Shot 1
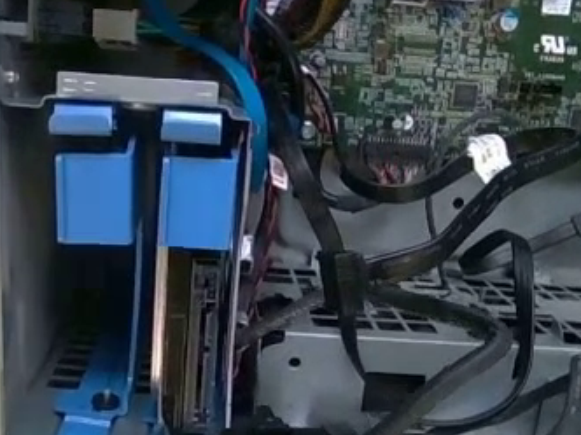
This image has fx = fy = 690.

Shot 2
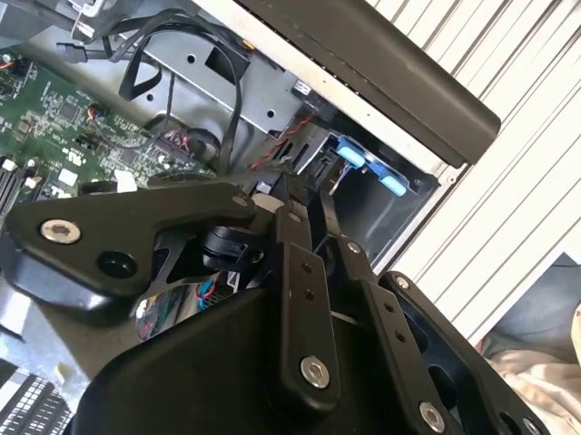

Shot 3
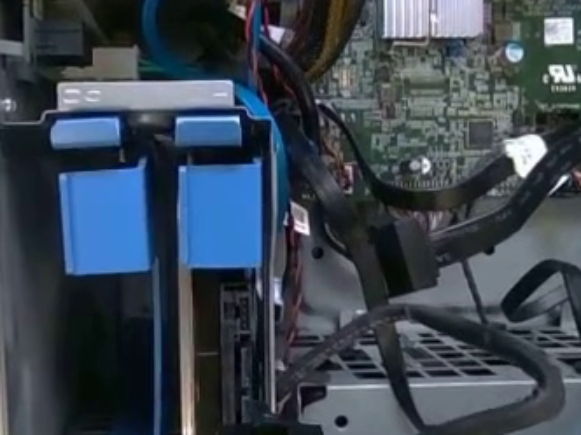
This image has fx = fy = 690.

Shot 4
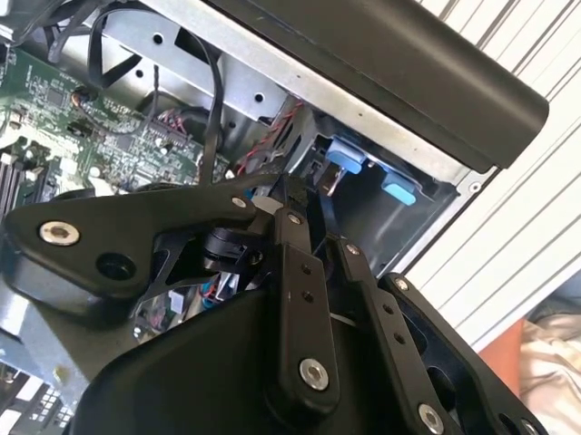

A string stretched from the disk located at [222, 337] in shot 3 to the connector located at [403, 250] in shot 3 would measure 6 cm.
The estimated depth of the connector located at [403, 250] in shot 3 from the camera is 14 cm.
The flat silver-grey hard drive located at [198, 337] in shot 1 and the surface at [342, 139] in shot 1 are 15 cm apart.
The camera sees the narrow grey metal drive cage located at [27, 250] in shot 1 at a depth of 22 cm.
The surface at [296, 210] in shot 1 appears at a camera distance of 35 cm.
